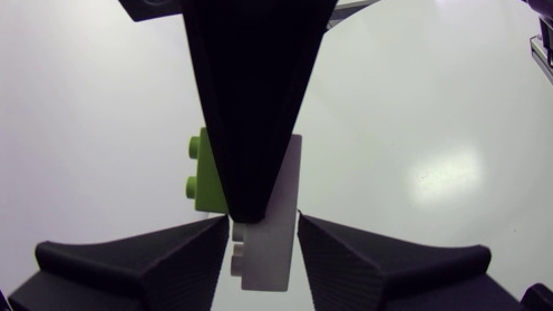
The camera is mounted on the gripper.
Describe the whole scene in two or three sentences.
Black gripper parts are seen close up against a pale, glossy surface with a bright reflection on the right. Between and behind them are a green studded toy brick and a pale grey or white one.
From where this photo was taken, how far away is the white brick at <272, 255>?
8.8 cm or so.
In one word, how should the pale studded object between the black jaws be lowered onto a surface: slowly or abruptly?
Slowly
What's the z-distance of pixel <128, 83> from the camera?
Roughly 65.7 cm.
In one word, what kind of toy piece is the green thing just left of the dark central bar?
Brick
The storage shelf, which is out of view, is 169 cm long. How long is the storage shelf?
The storage shelf is 169 cm long.
